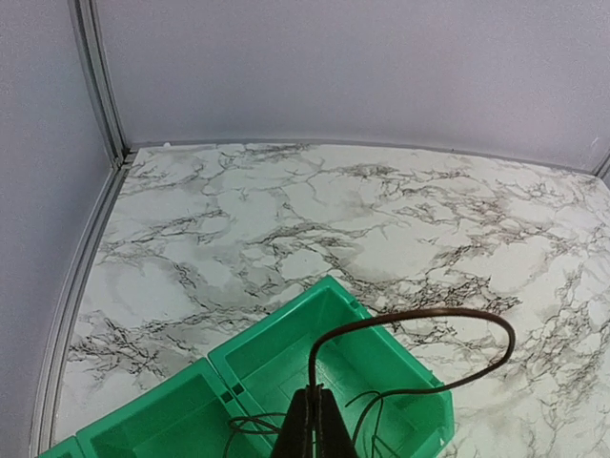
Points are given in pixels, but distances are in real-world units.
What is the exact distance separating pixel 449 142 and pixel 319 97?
27.8 centimetres

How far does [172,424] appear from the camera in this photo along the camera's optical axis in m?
0.237

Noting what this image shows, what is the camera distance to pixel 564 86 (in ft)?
1.553

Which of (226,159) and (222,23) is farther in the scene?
(226,159)

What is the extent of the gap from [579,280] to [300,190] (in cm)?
47.2

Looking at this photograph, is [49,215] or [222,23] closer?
[49,215]

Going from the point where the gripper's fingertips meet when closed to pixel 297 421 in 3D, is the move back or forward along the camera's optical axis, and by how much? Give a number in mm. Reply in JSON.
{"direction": "back", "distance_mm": 21}

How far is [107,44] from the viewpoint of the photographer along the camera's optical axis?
0.371 m

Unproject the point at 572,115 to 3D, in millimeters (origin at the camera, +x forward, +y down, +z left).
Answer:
(527, -270, -592)

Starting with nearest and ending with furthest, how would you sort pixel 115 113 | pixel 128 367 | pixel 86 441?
pixel 86 441 < pixel 128 367 < pixel 115 113

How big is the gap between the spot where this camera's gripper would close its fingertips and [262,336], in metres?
0.150

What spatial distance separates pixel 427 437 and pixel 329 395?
0.199 meters

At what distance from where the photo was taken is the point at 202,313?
0.317 metres

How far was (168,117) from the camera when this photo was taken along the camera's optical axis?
49.1cm

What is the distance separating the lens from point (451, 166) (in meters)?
0.534

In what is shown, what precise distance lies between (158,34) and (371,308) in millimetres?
479

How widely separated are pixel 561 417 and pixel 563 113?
24.14 inches

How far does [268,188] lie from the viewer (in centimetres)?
44.7

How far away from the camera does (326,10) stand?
38.5cm

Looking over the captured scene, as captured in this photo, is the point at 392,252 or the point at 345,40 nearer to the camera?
the point at 392,252

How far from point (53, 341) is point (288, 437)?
0.380m

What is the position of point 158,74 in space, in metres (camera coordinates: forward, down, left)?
(0.428, -0.254, 0.241)

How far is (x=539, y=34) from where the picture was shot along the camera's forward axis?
0.397 meters

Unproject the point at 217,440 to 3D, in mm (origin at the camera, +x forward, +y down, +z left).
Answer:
(237, 181, 82)

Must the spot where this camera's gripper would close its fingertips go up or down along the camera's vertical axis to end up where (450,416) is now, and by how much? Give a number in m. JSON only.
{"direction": "down", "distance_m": 0.091}

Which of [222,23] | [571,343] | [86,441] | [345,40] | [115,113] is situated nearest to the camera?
[86,441]

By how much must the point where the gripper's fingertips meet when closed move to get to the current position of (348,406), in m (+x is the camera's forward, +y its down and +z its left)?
(0.174, 0.105, -0.034)
